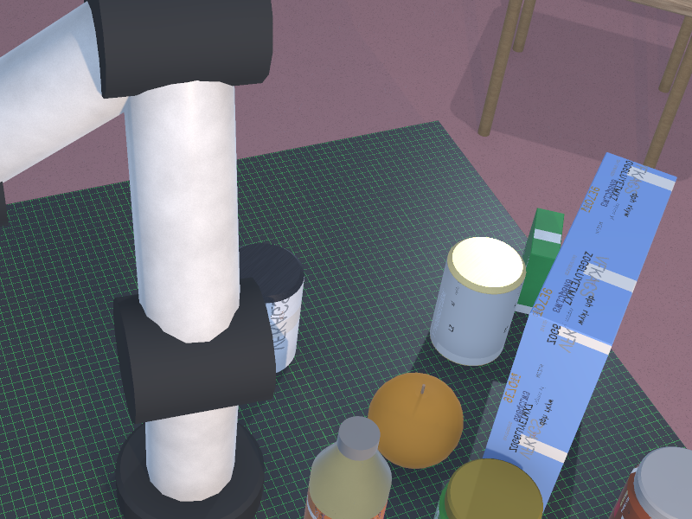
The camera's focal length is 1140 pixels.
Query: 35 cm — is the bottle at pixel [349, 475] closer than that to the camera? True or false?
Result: False
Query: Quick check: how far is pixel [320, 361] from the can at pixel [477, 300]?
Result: 16.4 cm
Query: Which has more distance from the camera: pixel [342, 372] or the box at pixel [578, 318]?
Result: Pixel [342, 372]
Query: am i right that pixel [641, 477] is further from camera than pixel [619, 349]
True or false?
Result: False
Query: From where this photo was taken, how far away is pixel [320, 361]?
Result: 108.7 cm
